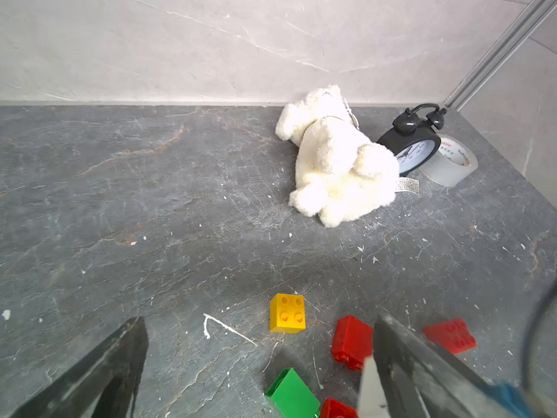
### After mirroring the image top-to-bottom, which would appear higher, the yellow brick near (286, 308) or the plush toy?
the yellow brick

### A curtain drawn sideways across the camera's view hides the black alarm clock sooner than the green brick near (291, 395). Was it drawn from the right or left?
right

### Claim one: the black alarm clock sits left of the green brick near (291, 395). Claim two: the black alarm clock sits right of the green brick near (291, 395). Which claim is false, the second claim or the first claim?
the first claim

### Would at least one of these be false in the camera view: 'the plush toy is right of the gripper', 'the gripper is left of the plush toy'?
no

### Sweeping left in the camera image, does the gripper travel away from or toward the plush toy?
away from

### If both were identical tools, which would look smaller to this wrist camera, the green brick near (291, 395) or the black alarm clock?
the black alarm clock

